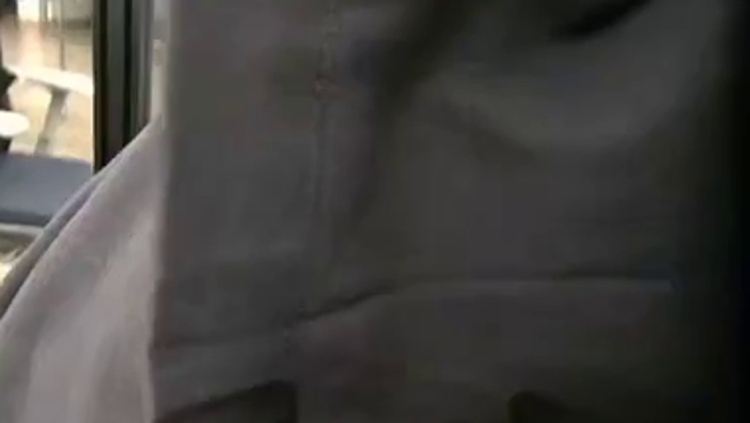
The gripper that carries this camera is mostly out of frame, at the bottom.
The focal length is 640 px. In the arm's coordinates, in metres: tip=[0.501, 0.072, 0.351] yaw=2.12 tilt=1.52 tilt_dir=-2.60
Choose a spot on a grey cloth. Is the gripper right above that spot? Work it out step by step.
Grey cloth: pixel (383, 242)
Spot straight below the gripper: (408, 412)
Offset right in the image ≈ -0.009 m
Offset up in the image ≈ 0.003 m
Image right, in the arm's axes = (cos(yaw), sin(yaw)) = (cos(2.12), sin(2.12)) = (-0.522, 0.853)
Image up, in the arm's axes = (-sin(yaw), cos(yaw)) = (-0.853, -0.522)
Move = offset right × image right + offset up × image up = -0.009 × (-0.522, 0.853) + 0.003 × (-0.853, -0.522) = (0.002, -0.009) m
New position = tip + move = (0.501, 0.072) + (0.002, -0.009) = (0.503, 0.063) m
Length of the move = √(0.002² + (-0.009)²) = 0.009 m
Lined up (within 0.02 m)? 0.009 < 0.02, so yes
